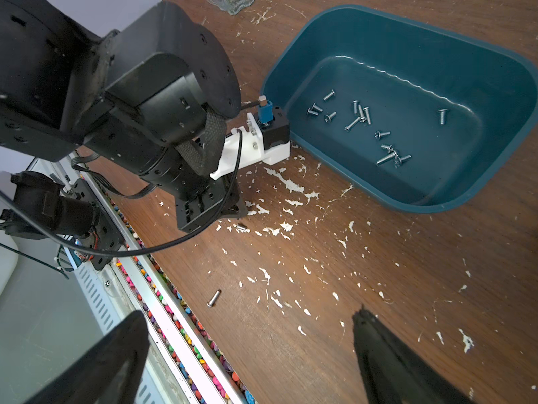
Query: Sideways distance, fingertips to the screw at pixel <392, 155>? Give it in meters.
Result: 0.172 m to the right
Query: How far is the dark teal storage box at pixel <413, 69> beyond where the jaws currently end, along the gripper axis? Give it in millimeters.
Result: 247 mm
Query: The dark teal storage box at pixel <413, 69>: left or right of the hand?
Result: right
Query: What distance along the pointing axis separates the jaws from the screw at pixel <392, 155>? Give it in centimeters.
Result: 20.3 cm
